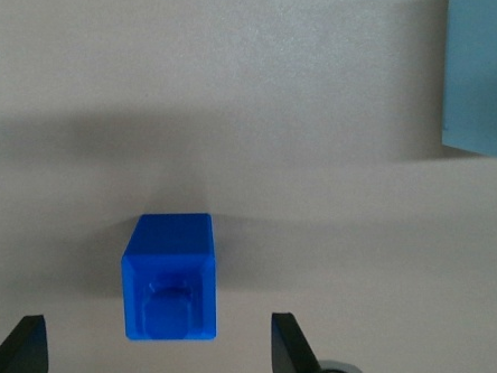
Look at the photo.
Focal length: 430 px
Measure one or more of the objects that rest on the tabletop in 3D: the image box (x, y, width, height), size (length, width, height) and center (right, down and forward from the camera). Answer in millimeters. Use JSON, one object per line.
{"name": "blue plastic block", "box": [122, 214, 94, 127], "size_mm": [43, 43, 80], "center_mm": [-41, 44, 233]}

